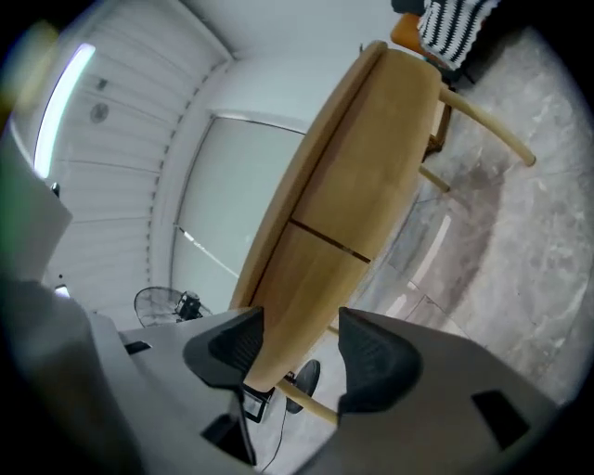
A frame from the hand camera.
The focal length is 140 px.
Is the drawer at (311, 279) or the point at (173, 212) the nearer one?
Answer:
The drawer at (311, 279)
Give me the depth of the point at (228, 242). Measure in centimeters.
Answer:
169.4 centimeters
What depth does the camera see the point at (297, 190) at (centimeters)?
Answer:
16.1 centimeters
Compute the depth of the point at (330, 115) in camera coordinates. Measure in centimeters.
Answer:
12.5 centimeters
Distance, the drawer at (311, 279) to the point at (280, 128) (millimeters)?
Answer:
1803 millimeters
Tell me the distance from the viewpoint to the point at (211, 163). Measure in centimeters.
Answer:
167.6 centimeters
